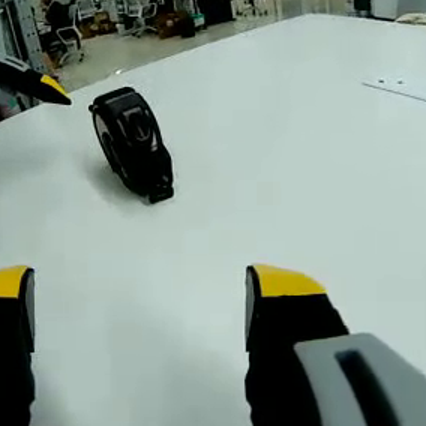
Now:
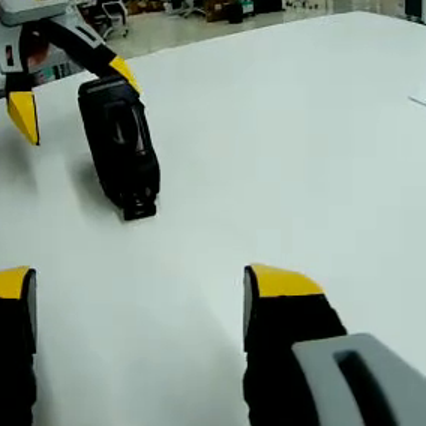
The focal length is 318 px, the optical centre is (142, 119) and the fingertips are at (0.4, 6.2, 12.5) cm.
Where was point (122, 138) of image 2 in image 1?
[144, 136]
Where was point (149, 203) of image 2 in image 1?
[168, 186]
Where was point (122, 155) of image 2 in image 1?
[140, 151]
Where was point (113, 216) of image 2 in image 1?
[138, 202]
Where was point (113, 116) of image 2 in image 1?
[133, 119]
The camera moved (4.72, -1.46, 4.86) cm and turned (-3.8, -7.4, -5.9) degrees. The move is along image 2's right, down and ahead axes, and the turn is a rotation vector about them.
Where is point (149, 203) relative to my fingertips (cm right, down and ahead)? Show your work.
Match in image 1: (168, 186)
Lens distortion: small
With the camera's turn undone = (168, 186) rotated by (3.8, 7.4, 5.9) degrees = (203, 170)
Shift in x = 203 - 149 = 54 px
Pixels from centre = 203 - 142 = 61 px
Depth = (focal length * move right - pixels from centre * move ahead) / shift = (318 * 4.72 - 61 * 4.86) / 54 = (1500.96 - 296.46) / 54 = 1204.5 / 54 = 22.3 cm
Right of the camera ~ 0.6 cm
Down from the camera ~ 6.0 cm
Offset = (right, down, depth) - fingertips = (0.6, 6.0, 22.3) - (0.4, 6.2, 12.5) = (0.2, -0.2, 9.8) cm
Between the fingers? no
